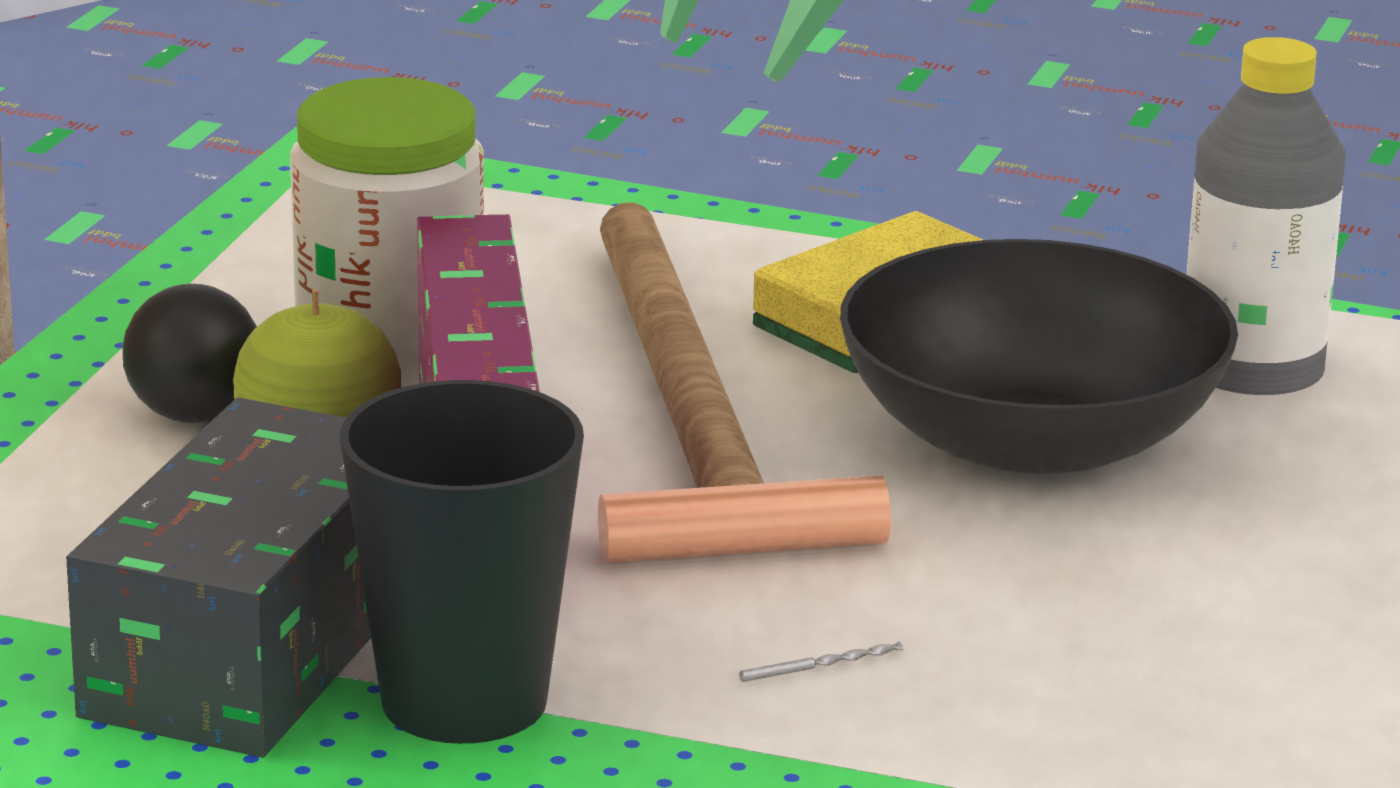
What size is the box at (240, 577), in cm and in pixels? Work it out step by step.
Physical span ≈ 11.0 cm
Opposite edges: (68, 588), (360, 570)
Span in the image = sqrt((360 - 68)^2 + (588 - 570)^2) = 293 px
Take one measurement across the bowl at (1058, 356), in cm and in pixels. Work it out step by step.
Physical span ≈ 15.2 cm
Opposite edges: (851, 356), (1231, 356)
Span in the image = 1231 - 851 = 380 px
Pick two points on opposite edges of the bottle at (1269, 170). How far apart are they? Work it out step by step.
Physical span ≈ 15.0 cm
Opposite edges: (1249, 394), (1281, 38)
Span in the image = sqrt((1281 - 1249)^2 + (394 - 38)^2) = 357 px
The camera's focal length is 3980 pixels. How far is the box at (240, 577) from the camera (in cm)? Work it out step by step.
Depth = focal length * physical span / span in the image = 3980 * 11.0 / 293 = 149.4 cm
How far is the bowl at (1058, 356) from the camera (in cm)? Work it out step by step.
Depth = focal length * physical span / span in the image = 3980 * 15.2 / 380 = 159.2 cm
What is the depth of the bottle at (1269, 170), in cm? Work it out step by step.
Depth = focal length * physical span / span in the image = 3980 * 15.0 / 357 = 167.2 cm
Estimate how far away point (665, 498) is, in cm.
152.2
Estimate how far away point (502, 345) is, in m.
1.49
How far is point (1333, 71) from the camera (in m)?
4.46
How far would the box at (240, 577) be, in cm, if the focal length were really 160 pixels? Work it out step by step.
Depth = focal length * physical span / span in the image = 160 * 11.0 / 293 = 6.0 cm
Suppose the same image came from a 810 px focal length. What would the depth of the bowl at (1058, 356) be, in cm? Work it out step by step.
Depth = focal length * physical span / span in the image = 810 * 15.2 / 380 = 32.4 cm
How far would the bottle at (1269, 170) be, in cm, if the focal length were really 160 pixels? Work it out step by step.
Depth = focal length * physical span / span in the image = 160 * 15.0 / 357 = 6.7 cm
